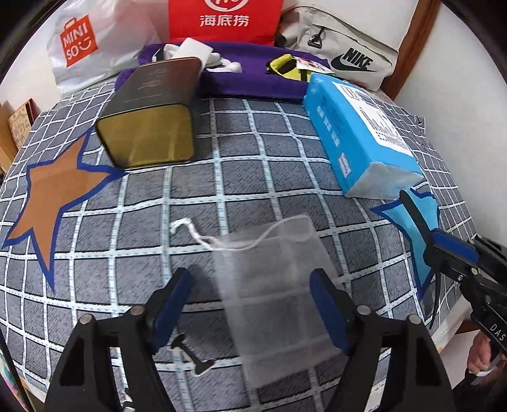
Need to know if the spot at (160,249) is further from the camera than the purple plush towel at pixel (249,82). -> no
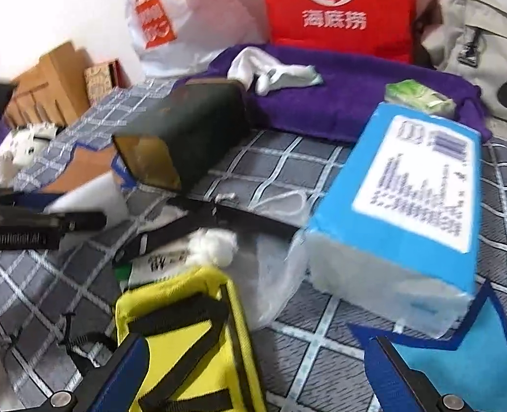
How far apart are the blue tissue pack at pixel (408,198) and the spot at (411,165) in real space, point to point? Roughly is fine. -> 30mm
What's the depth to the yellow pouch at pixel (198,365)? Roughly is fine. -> 134mm
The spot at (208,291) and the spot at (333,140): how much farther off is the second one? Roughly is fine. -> 140mm
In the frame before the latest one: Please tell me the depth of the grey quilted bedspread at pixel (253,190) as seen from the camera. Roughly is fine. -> 156mm
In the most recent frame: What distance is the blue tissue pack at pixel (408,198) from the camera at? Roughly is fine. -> 144mm
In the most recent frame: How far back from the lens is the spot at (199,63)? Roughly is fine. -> 472mm
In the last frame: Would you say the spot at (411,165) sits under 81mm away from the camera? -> no
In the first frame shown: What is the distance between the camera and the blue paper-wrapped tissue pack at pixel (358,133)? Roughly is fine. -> 134mm
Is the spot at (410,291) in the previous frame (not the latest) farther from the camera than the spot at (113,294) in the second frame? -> no
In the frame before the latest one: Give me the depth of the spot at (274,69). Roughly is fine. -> 226mm
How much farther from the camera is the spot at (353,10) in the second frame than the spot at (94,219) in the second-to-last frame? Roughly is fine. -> 233mm
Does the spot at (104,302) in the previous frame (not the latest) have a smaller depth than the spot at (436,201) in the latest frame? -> yes
